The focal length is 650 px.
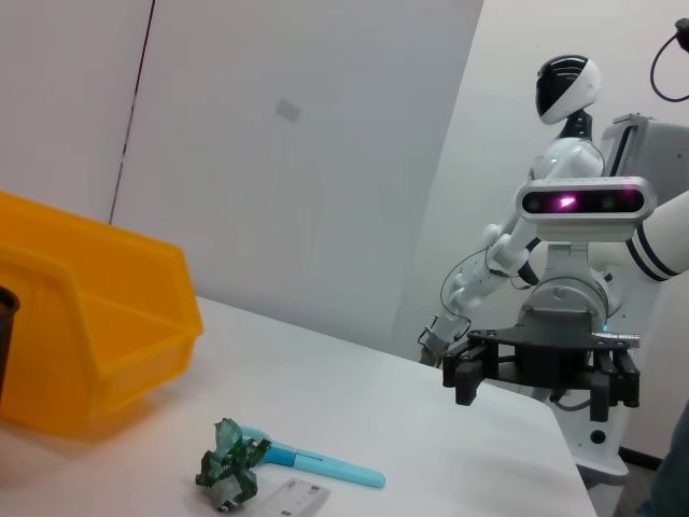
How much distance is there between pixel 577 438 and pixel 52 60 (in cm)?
168.3

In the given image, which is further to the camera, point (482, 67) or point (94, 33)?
point (482, 67)

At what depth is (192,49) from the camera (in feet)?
2.75

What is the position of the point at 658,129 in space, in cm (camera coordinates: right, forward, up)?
(84.8, 175.3, 34.8)

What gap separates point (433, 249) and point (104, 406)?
6.487ft

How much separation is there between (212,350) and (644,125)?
1512 millimetres

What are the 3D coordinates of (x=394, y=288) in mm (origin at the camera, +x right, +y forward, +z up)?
(76, 872, -36)

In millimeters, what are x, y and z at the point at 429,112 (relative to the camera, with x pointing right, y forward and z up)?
(116, 832, 188)

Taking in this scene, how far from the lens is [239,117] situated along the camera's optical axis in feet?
2.79

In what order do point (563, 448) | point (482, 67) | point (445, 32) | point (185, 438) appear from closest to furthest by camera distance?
1. point (185, 438)
2. point (563, 448)
3. point (445, 32)
4. point (482, 67)

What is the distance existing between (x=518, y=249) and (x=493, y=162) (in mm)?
562

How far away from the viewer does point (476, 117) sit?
226.1cm

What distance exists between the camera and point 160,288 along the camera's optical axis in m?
0.54

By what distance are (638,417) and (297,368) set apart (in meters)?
2.38

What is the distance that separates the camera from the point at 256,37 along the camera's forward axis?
0.83 meters

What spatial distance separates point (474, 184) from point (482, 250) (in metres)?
0.39

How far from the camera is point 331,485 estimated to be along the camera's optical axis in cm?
47.3

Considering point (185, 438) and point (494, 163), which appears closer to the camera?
point (185, 438)

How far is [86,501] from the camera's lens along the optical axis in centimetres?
39.0

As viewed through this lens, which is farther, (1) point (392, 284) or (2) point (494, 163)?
(2) point (494, 163)

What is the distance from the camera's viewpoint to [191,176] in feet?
2.84

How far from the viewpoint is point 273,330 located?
0.81m

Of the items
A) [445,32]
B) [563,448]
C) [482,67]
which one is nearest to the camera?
[563,448]
